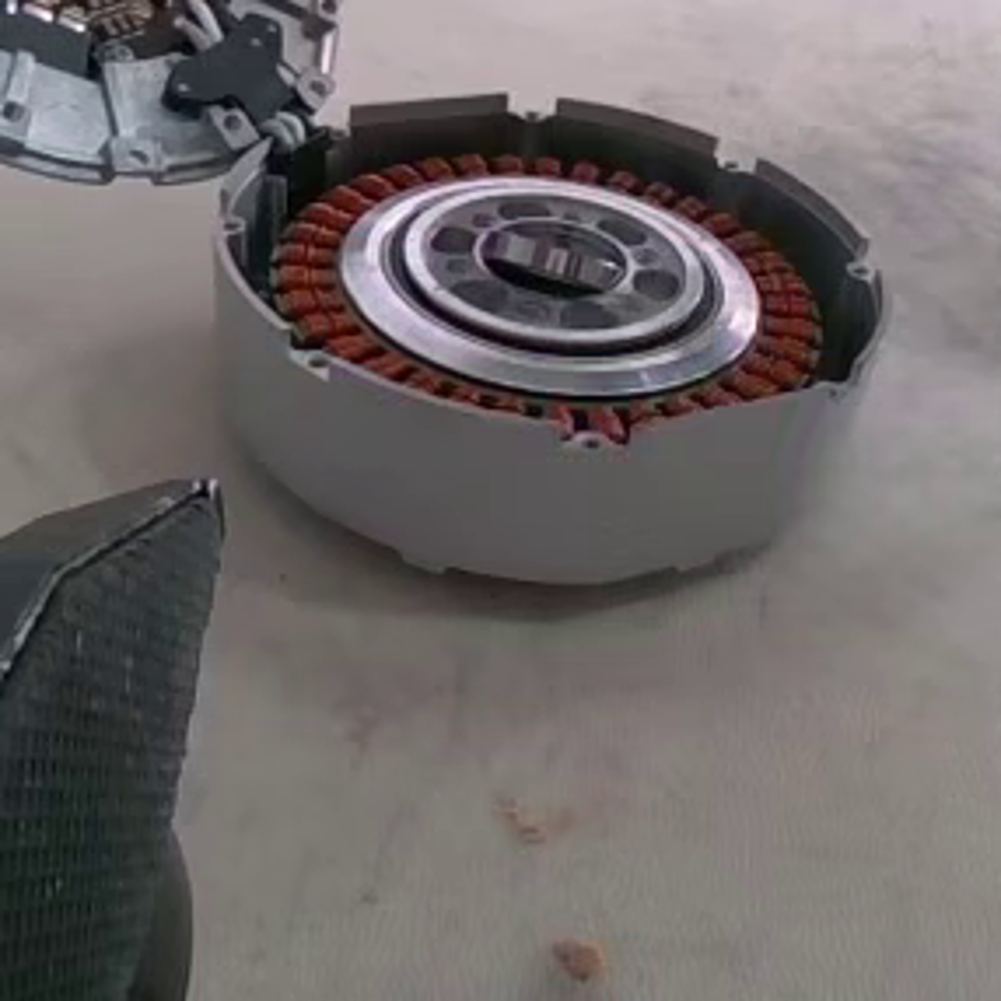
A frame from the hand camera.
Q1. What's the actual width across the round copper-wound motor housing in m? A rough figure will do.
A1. That'd be about 0.09 m.

